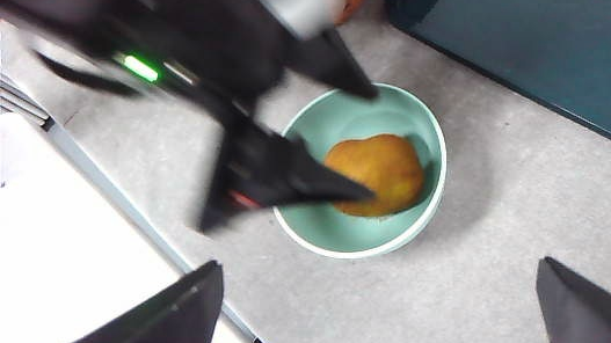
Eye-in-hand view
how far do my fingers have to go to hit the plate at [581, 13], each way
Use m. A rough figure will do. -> right by 0.15, up by 0.03, forward by 0.30
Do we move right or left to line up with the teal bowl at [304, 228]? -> left
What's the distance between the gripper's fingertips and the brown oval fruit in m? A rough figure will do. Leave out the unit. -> 0.21
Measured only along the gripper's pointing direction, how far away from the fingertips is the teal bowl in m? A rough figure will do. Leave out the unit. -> 0.20
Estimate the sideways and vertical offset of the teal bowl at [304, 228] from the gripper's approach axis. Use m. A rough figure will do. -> left by 0.05, down by 0.10
